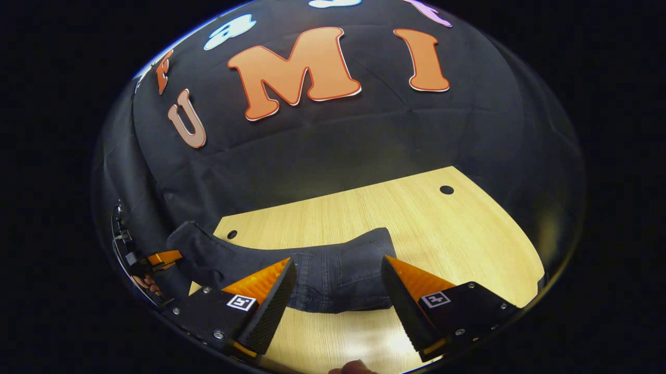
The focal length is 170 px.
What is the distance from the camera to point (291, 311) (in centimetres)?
27.8

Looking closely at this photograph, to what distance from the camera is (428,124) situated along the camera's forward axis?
0.47m

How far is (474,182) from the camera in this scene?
1.783 ft

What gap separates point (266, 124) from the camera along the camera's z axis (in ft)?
1.51

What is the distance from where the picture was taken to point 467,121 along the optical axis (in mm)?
438

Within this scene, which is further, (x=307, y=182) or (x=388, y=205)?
(x=307, y=182)

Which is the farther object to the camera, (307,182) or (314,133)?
(307,182)

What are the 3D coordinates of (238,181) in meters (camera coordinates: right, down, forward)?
(-0.394, -0.047, 0.609)

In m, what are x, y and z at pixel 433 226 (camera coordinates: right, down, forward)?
(0.282, 0.115, 0.404)

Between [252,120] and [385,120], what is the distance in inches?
16.66

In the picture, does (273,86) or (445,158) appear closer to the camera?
(273,86)

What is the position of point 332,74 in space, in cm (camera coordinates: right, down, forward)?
(-0.5, -36.8, 35.8)

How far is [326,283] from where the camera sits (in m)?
0.32

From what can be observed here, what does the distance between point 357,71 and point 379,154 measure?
1.062 feet

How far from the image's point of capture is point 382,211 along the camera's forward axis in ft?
1.69

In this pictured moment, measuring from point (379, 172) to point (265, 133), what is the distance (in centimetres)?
43.7

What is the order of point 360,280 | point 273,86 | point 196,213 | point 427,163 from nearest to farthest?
point 360,280, point 273,86, point 427,163, point 196,213

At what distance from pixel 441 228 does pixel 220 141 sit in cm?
79.4

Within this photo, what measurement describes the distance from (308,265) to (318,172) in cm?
36.2

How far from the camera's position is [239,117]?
16.90 inches

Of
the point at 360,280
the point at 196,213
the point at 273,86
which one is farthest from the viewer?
the point at 196,213

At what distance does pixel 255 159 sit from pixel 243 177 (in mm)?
120

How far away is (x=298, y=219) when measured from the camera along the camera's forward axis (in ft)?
1.88
